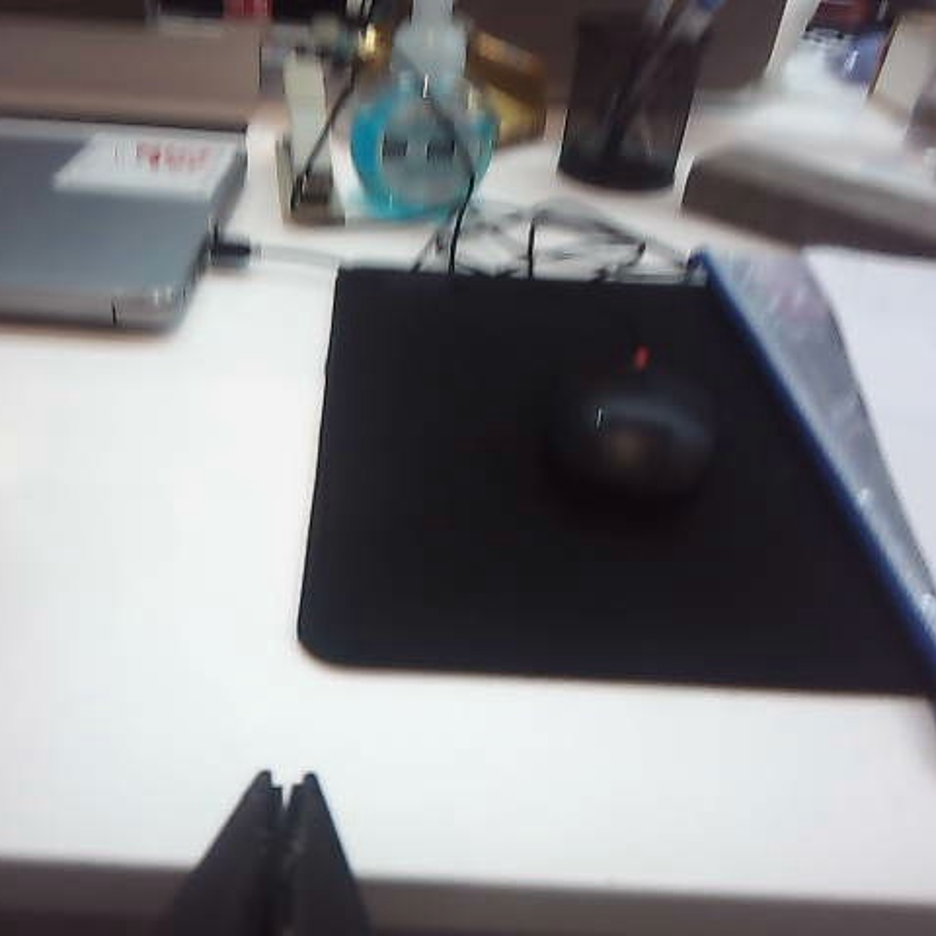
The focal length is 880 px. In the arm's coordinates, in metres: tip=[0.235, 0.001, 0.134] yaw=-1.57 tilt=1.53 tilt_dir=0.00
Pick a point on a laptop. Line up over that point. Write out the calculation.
Laptop: at (41, 219)
Spot straight below the gripper: below the image
Gap right in the image ~ -0.168 m
Gap up in the image ~ 0.393 m
Image right, in the arm's axes = (cos(yaw), sin(yaw)) = (cos(-1.57), sin(-1.57)) = (0.001, -1.000)
Image up, in the arm's axes = (-sin(yaw), cos(yaw)) = (1.000, 0.001)
Move = gap right * image right + gap up * image up = -0.168 * (0.001, -1.000) + 0.393 * (1.000, 0.001) = (0.393, 0.168) m
New position = tip + move = (0.235, 0.001) + (0.393, 0.168) = (0.628, 0.169) m
Length of the move = sqrt(0.393**2 + 0.168**2) = 0.427 m
Lined up before the move (within 0.02 m)? 0.427 >= 0.02, so no
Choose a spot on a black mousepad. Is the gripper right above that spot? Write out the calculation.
Black mousepad: at (459, 556)
Spot straight below the gripper: below the image
Gap right in the image ~ 0.040 m
Gap up in the image ~ 0.171 m
Image right, in the arm's axes = (cos(yaw), sin(yaw)) = (cos(-1.57), sin(-1.57)) = (0.001, -1.000)
Image up, in the arm's axes = (-sin(yaw), cos(yaw)) = (1.000, 0.001)
Move = gap right * image right + gap up * image up = 0.040 * (0.001, -1.000) + 0.171 * (1.000, 0.001) = (0.171, -0.040) m
New position = tip + move = (0.235, 0.001) + (0.171, -0.040) = (0.406, -0.039) m
Length of the move = sqrt(0.171**2 + (-0.040)**2) = 0.176 m
Lined up (within 0.02 m)? 0.176 >= 0.02, so no
